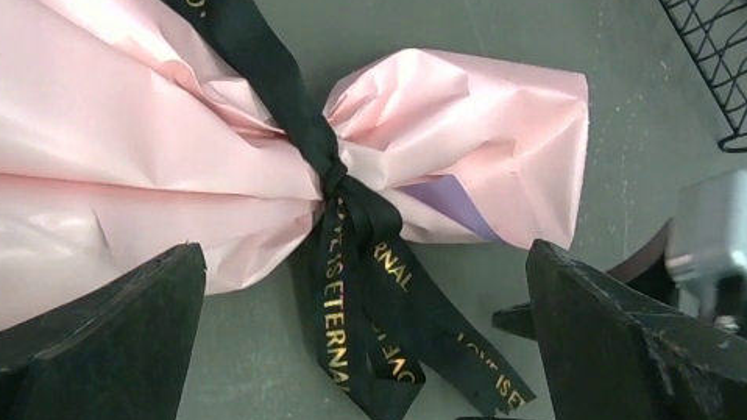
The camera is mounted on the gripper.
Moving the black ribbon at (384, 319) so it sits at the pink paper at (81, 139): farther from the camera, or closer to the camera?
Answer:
closer
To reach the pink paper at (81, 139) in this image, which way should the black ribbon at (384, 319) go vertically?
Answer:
up
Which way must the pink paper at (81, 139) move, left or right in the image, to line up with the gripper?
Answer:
right
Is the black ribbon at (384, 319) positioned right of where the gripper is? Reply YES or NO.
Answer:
YES
